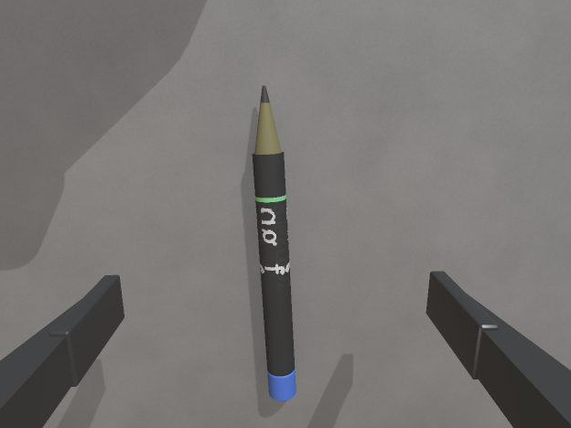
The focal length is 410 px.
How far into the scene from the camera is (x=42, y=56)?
0.516 ft

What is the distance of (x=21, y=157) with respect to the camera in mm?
166

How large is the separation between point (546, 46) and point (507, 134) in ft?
0.117

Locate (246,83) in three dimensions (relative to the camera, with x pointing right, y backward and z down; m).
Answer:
(-0.015, -0.161, -0.051)

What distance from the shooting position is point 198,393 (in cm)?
19.4

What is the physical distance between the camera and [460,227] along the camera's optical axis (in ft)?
0.580

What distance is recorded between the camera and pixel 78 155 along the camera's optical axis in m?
0.167

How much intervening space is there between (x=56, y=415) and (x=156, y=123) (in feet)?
0.487

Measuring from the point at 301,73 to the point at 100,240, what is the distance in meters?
0.109

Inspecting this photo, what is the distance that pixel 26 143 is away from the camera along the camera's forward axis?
16.5 cm

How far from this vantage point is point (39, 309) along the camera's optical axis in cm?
18.2

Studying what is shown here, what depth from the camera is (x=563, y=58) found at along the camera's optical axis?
0.161 m

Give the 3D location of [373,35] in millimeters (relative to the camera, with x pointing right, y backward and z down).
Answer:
(34, -158, -69)

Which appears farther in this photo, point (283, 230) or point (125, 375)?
point (125, 375)

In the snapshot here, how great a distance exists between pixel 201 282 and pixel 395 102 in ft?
0.365
